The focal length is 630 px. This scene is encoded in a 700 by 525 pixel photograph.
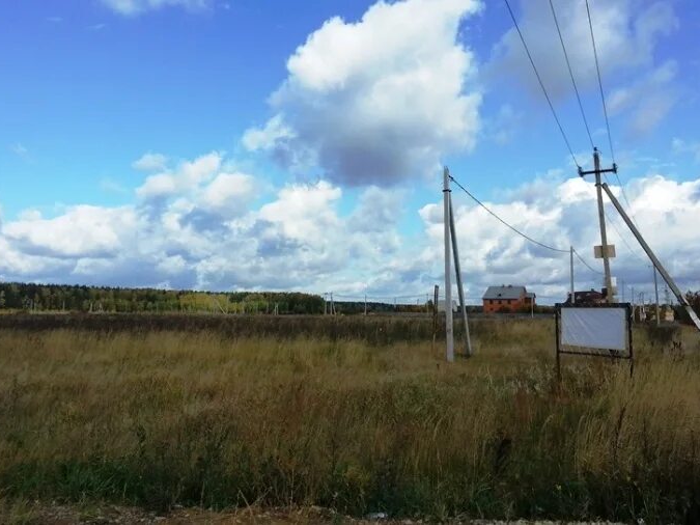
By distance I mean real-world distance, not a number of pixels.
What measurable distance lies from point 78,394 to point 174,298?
69771mm

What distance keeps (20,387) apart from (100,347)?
7.78 m

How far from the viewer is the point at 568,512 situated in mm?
5232

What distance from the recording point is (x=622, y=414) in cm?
635

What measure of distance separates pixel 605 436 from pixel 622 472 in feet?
2.79

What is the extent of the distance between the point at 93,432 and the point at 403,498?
4271 millimetres

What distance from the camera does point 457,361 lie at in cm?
1917

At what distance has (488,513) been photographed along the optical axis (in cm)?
522

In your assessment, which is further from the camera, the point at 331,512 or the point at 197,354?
the point at 197,354

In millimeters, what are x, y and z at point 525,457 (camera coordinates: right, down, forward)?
(1712, 1900, 6107)

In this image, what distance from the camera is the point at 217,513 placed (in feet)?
16.7

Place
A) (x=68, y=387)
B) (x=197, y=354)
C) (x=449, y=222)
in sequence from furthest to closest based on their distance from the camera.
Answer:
1. (x=449, y=222)
2. (x=197, y=354)
3. (x=68, y=387)

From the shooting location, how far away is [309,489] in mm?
5488

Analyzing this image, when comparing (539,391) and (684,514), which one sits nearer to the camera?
(684,514)

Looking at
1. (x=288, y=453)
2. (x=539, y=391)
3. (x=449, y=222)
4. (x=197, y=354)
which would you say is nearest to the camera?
(x=288, y=453)

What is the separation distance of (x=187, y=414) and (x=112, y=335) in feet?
47.3

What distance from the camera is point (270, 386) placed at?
34.2 feet

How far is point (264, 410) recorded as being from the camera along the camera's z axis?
24.2ft

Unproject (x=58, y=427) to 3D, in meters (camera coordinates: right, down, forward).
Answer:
(-3.66, 2.08, 7.85)

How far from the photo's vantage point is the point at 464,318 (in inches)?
872

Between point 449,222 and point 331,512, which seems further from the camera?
point 449,222

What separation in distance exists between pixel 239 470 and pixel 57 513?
1517 mm

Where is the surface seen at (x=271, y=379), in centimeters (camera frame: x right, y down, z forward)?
(-159, 235, 1258)
